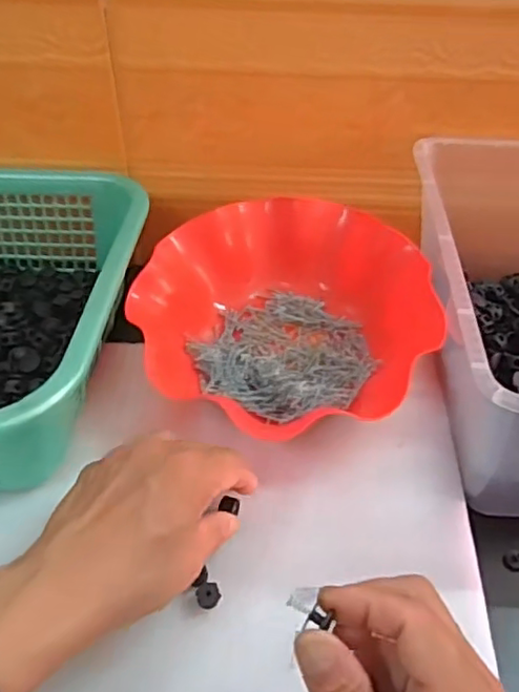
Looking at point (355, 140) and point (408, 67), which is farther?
point (355, 140)

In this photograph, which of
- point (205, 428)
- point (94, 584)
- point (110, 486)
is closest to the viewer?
point (94, 584)

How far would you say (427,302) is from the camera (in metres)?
0.478

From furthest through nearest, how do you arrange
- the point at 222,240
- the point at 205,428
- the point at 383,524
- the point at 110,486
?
the point at 222,240 > the point at 205,428 > the point at 383,524 > the point at 110,486

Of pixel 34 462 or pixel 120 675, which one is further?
pixel 34 462

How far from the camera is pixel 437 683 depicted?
244 mm

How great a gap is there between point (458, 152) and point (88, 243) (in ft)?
1.108

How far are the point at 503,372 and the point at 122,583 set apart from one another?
326 millimetres

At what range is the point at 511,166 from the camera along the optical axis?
0.534 m

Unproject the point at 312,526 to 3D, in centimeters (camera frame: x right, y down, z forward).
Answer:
(3.5, 11.8, 42.4)

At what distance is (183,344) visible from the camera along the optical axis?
504 mm

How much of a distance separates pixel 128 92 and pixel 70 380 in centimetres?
27.0

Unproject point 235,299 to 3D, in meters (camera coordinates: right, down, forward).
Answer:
(-0.020, -0.040, 0.555)

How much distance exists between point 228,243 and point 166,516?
0.937 ft

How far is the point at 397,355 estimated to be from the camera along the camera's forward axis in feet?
1.610

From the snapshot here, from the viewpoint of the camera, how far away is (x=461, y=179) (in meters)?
0.540

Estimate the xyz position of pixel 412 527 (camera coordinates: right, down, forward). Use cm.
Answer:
(9.9, 11.7, 41.6)

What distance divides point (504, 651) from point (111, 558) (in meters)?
0.225

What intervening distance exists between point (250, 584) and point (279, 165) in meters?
0.365

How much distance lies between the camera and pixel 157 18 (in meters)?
0.473

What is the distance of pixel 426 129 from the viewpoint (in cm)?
54.1

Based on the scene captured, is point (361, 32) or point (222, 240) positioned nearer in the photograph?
point (361, 32)

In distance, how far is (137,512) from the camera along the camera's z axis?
0.319m
